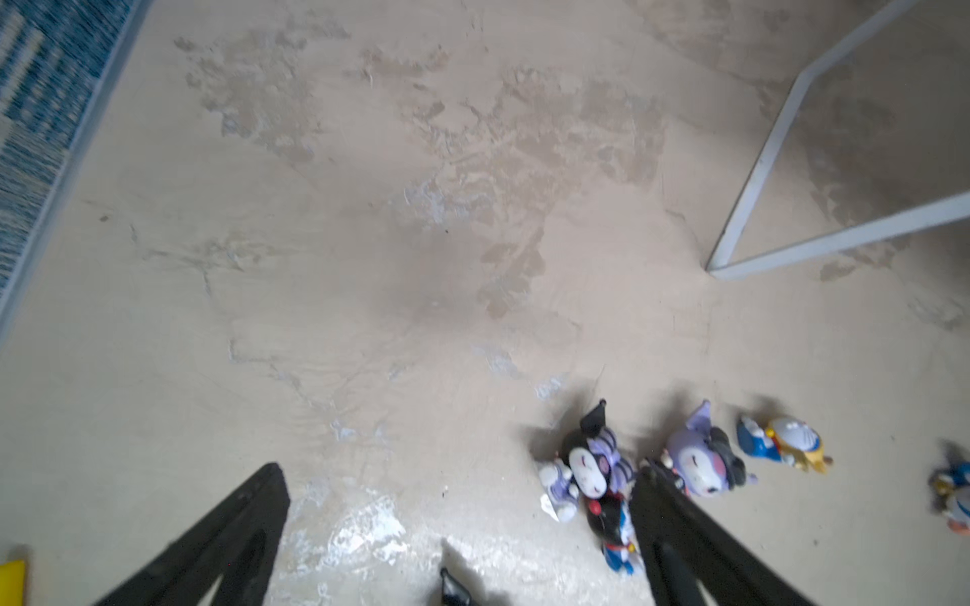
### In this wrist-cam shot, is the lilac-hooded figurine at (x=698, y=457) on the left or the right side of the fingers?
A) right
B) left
A

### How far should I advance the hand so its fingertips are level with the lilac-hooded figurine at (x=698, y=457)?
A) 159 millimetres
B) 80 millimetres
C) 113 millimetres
B

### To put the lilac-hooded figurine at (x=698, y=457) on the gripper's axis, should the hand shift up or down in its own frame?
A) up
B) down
B

